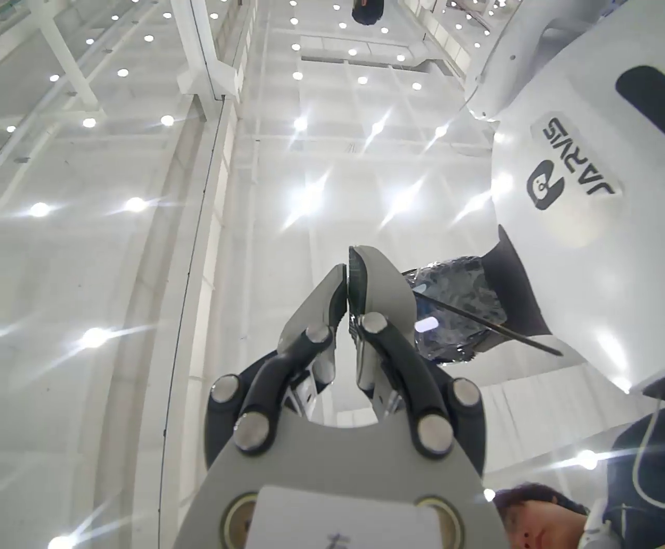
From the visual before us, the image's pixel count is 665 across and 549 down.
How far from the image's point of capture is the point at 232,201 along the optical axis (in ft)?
11.989

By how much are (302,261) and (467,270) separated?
311.2 cm

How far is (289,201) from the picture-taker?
12.077 ft

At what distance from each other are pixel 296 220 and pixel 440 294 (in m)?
3.383

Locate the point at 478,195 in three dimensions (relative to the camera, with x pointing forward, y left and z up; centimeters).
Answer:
(374.2, -211.4, 100.9)

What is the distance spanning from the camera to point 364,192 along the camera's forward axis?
3.757 metres

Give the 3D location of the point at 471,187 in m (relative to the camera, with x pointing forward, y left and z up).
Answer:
(3.794, -2.048, 1.142)

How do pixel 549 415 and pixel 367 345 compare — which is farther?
pixel 549 415

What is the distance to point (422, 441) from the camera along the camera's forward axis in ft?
0.180

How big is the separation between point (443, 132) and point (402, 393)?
16.621 feet

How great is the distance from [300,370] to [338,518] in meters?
0.038

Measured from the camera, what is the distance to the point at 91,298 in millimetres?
2639

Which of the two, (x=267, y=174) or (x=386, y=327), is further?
(x=267, y=174)

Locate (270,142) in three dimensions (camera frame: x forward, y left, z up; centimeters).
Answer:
(406.3, 112.1, 199.7)

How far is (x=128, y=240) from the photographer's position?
287.6cm

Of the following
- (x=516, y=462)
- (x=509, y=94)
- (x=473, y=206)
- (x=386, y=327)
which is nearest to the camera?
(x=386, y=327)

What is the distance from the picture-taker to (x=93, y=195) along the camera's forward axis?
3.003m

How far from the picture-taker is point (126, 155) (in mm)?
3238

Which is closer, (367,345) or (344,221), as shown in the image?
(367,345)

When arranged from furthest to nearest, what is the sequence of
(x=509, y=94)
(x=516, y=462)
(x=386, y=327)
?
(x=516, y=462) → (x=509, y=94) → (x=386, y=327)

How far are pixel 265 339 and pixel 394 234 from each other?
2215 millimetres

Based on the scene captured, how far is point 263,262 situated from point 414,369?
344.2 cm

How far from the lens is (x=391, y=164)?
155.51 inches
